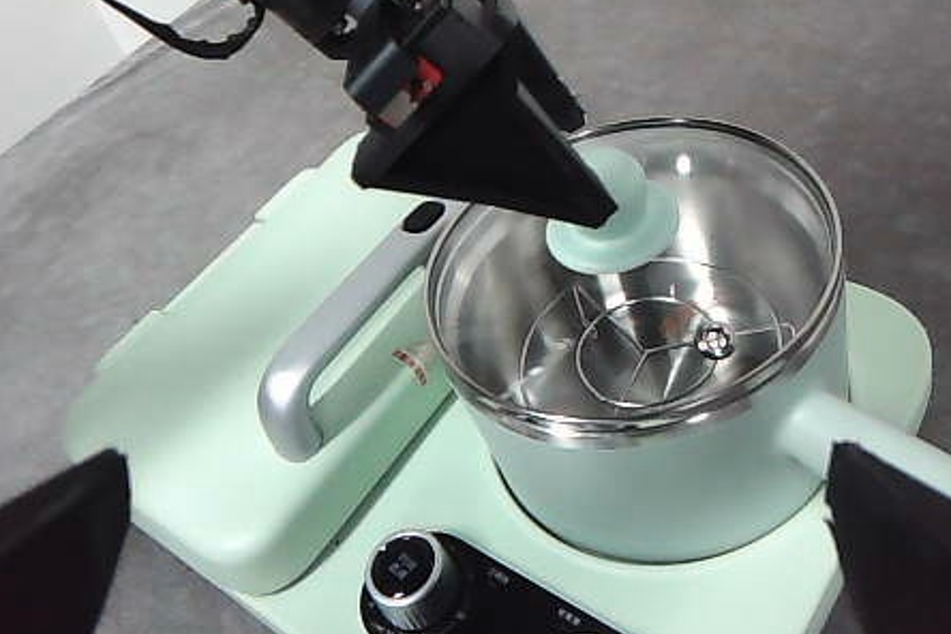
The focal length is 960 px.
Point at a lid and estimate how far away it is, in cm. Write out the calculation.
Pixel: (568, 350)
Edge pixels: (465, 395), (808, 169)
Size in the image = sqrt((808 - 465)^2 + (395 - 169)^2) = 411 px
Actual size: about 15.3 cm
Depth = focal length * actual size / size in the image = 960 * 15.3 / 411 = 35.7 cm
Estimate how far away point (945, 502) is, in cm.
10.3
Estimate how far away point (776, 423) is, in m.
0.321
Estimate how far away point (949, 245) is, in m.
0.501
